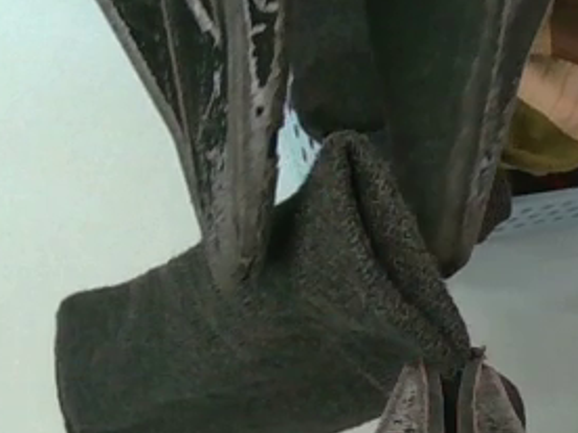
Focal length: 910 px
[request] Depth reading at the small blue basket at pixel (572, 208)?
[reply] ~51.6 cm
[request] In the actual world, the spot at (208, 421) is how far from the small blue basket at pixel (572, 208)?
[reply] ~38.1 cm
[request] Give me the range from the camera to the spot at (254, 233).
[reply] ~15.2 cm
